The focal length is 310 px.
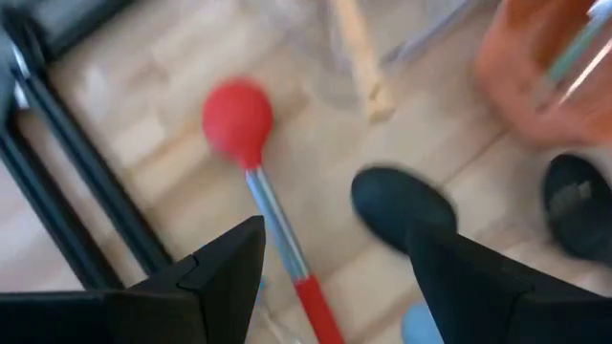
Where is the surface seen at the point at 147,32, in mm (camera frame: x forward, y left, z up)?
(327, 172, 151)

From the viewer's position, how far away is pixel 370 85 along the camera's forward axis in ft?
0.62

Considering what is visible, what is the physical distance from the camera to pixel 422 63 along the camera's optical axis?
12.28 inches

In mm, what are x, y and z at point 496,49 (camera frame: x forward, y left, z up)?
(245, -150, 100)

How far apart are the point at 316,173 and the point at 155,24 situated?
0.23 metres

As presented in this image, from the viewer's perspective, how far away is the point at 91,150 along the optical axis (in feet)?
1.00

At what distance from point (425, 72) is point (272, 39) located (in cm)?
16.0

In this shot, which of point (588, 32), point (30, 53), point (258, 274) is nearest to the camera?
point (258, 274)

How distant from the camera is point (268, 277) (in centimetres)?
29.6

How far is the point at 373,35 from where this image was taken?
1.041ft

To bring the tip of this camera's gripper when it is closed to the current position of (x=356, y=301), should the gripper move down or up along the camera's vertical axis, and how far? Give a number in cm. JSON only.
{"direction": "down", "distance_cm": 10.0}

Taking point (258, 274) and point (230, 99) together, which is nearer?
point (258, 274)

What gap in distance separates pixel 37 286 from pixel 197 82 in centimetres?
25.0

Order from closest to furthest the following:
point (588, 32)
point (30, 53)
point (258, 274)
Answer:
point (258, 274)
point (588, 32)
point (30, 53)

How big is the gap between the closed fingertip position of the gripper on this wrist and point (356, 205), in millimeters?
185

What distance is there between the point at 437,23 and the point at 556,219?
217mm

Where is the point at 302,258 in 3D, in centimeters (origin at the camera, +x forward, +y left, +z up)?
(27.1, 0.5, -7.3)

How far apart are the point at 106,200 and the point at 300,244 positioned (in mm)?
191

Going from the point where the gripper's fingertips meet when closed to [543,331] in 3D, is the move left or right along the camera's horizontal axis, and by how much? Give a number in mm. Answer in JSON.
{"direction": "right", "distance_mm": 30}

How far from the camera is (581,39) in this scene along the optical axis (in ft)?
0.88

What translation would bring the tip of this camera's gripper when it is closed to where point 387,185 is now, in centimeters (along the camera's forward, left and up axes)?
(17.5, -6.2, 0.9)

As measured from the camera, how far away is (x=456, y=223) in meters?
0.28

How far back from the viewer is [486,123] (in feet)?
0.99

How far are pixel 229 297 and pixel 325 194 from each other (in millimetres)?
233

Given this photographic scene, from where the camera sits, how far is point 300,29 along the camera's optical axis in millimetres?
321

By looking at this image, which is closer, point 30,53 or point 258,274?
point 258,274
